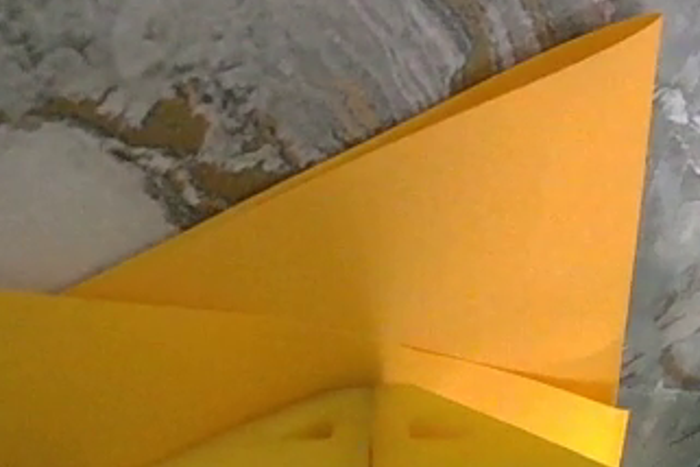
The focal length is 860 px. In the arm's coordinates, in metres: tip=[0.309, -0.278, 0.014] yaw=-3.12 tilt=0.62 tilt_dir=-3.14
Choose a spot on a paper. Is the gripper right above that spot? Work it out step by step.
Paper: at (22, 402)
Where the gripper would land: (356, 425)
Offset right in the picture ~ -0.032 m
Offset up in the picture ~ 0.025 m
Picture right, in the arm's axes = (cos(yaw), sin(yaw)) = (cos(-3.12), sin(-3.12)) = (-1.000, -0.022)
Picture up, in the arm's axes = (-sin(yaw), cos(yaw)) = (0.022, -1.000)
Move = offset right * picture right + offset up * picture up = -0.032 * (-1.000, -0.022) + 0.025 * (0.022, -1.000) = (0.033, -0.024) m
Target = tip + move = (0.309, -0.278) + (0.033, -0.024) = (0.342, -0.302) m
Length of the move = sqrt(0.033**2 + (-0.024)**2) = 0.041 m
Lined up (within 0.02 m)? 0.041 >= 0.02, so no
